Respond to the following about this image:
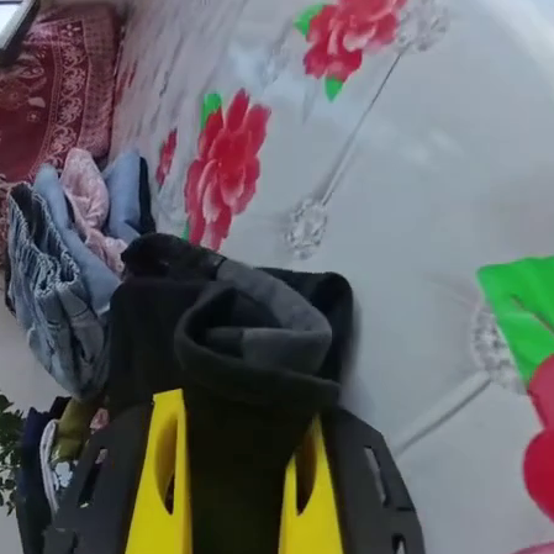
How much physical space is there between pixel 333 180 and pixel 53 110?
48.83 inches

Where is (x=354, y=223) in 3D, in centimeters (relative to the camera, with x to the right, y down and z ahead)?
(3.4, -2.4, 15.7)

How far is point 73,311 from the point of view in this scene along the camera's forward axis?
1.216 ft

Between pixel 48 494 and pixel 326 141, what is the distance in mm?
697

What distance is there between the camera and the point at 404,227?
0.437 ft

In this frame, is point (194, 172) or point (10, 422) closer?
point (194, 172)

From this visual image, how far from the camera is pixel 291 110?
21.3cm

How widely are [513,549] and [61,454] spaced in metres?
0.689

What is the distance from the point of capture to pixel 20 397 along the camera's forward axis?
1.055 meters

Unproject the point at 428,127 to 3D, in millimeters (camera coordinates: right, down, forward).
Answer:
(58, -60, 129)

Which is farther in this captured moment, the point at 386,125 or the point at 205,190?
the point at 205,190

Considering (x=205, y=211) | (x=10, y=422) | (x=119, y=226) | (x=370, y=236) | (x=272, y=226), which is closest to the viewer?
(x=370, y=236)

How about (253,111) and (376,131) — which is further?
(253,111)

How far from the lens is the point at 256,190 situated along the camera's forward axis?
23.8 cm

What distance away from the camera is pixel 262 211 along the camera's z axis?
228 millimetres

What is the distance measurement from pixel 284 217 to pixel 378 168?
0.069m

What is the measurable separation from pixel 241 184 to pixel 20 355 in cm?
133.2

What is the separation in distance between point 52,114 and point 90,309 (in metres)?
1.005

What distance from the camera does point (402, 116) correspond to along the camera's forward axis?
14.0 cm

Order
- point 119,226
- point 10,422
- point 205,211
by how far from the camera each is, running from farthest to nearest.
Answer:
point 10,422
point 119,226
point 205,211

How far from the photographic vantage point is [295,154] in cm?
20.4

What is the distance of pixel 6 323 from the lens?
43.98 inches

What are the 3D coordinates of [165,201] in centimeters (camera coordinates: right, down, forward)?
(-13.0, -9.7, 42.0)
